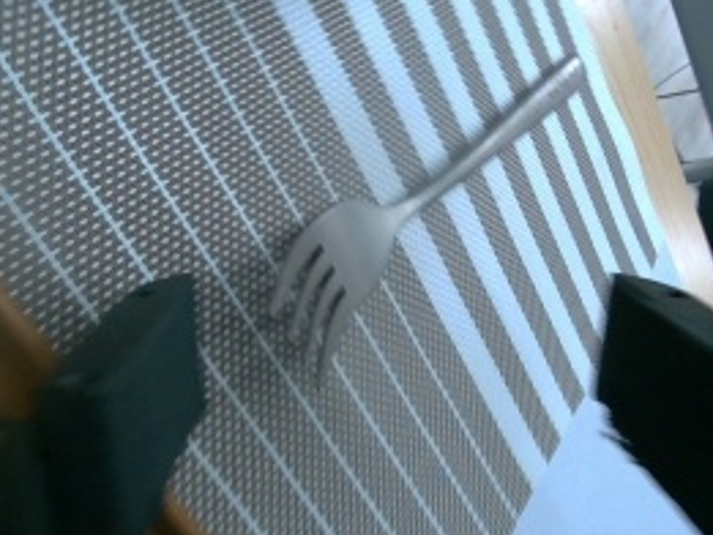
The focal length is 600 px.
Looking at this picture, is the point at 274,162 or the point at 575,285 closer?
the point at 274,162

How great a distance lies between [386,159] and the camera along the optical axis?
0.156m

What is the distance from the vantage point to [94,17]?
0.353 ft

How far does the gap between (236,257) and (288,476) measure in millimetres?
49

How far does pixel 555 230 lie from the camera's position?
213 mm

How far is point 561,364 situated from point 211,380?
135 mm

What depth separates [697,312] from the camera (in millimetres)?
84

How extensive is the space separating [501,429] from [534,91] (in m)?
0.115

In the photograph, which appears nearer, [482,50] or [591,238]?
[482,50]

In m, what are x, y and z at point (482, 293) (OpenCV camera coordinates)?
(0.038, 0.008, 0.180)

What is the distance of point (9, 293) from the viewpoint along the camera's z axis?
95mm

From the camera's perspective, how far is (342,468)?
139 millimetres

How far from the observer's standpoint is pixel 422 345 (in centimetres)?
16.1

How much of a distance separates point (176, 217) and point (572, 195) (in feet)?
0.520

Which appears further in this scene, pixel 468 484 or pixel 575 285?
pixel 575 285

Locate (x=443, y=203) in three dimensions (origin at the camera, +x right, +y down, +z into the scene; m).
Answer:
(0.025, -0.018, 0.171)

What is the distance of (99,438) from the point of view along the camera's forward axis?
6.1 centimetres

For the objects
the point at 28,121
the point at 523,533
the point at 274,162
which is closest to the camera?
the point at 28,121

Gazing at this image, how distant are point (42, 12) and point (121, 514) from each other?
0.280ft

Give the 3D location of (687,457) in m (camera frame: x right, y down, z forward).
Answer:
(0.043, 0.025, 0.077)

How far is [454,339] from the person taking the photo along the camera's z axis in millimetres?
170

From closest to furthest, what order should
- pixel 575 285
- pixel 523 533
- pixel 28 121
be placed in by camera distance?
pixel 28 121, pixel 523 533, pixel 575 285

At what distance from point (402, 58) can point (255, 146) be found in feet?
0.188
